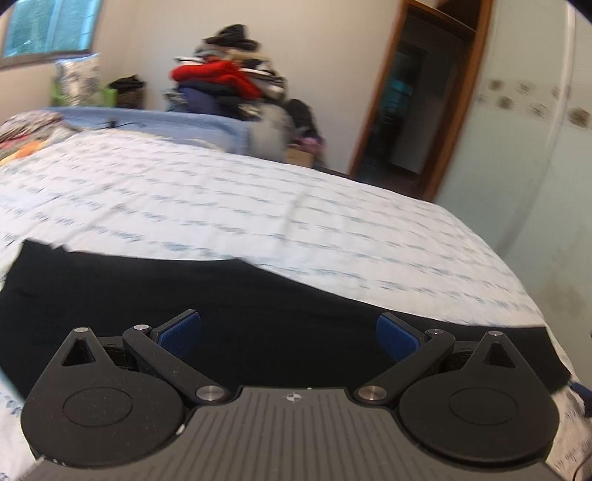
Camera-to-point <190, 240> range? 35.3 cm
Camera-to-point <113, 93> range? 168.6 cm
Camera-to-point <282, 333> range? 26.5 cm
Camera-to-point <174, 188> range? 47.6 cm
